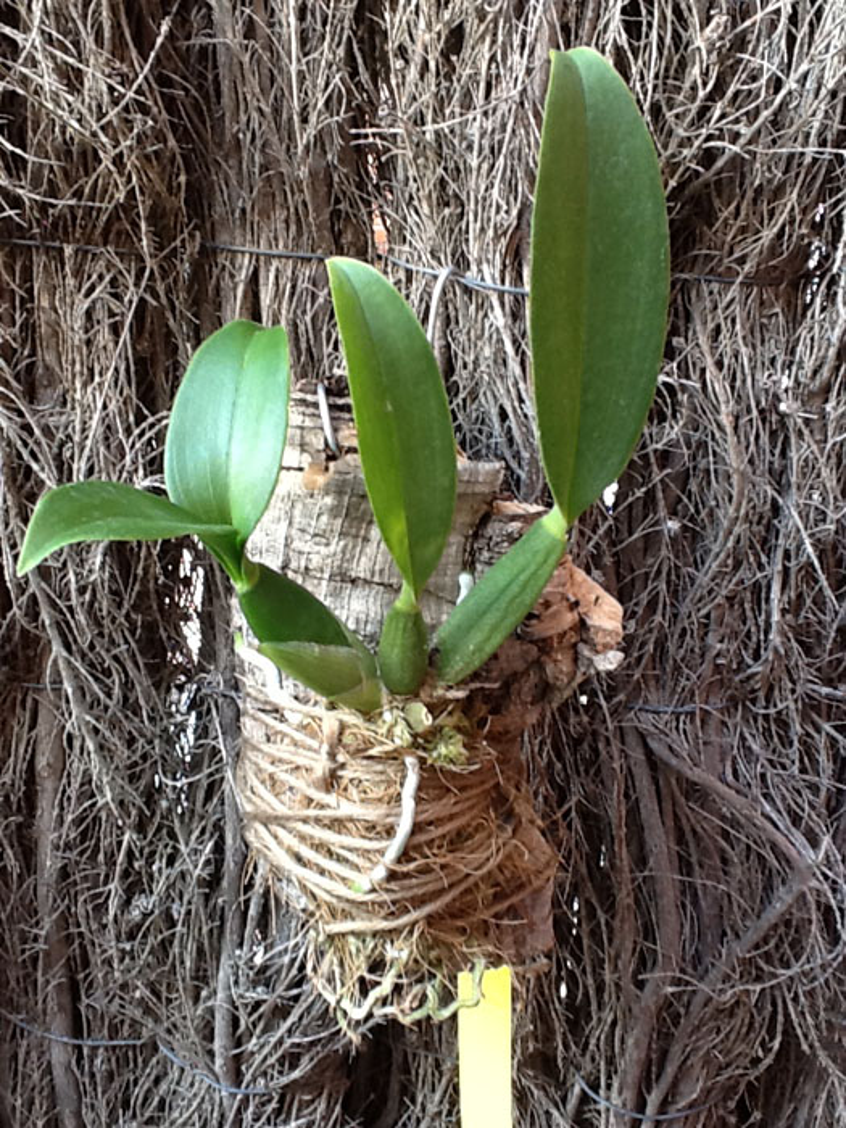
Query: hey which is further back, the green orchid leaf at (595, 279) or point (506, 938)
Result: point (506, 938)
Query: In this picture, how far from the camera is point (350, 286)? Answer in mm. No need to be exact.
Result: 320
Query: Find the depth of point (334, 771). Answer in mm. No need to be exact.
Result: 365
